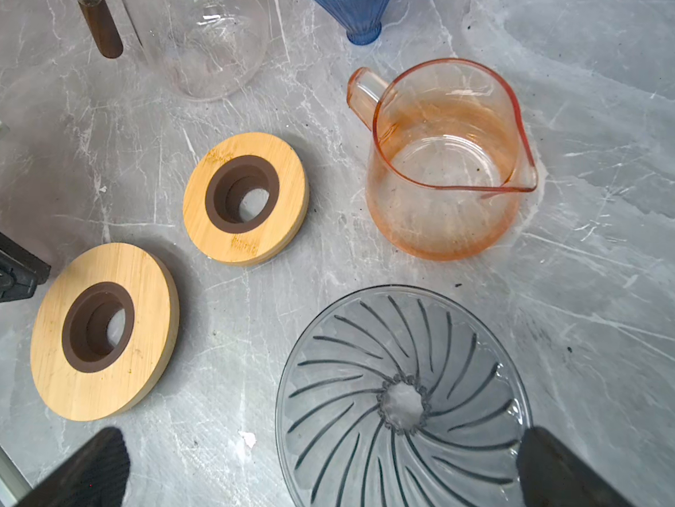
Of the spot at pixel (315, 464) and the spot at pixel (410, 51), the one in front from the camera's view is the spot at pixel (315, 464).
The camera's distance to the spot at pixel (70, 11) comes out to 436 mm.
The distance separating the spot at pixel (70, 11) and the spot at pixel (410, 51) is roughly 414 mm.
